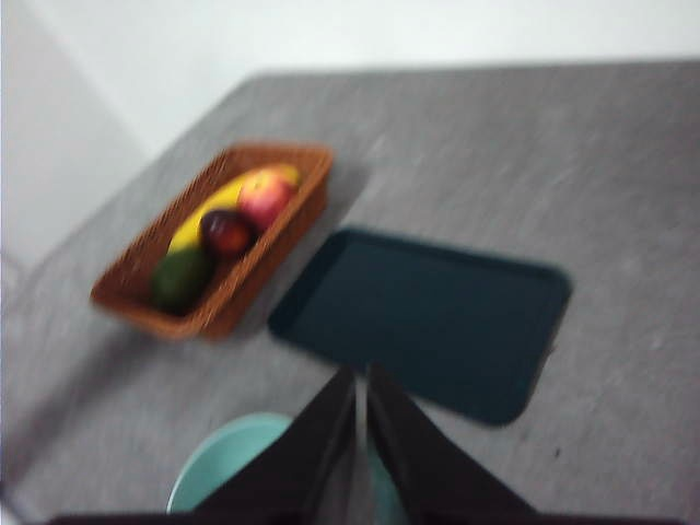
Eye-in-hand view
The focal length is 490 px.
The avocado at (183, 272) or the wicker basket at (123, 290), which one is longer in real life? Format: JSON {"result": "wicker basket"}
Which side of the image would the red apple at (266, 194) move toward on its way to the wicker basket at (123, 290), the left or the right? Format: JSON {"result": "left"}
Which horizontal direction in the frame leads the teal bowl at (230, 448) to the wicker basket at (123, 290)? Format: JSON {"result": "left"}
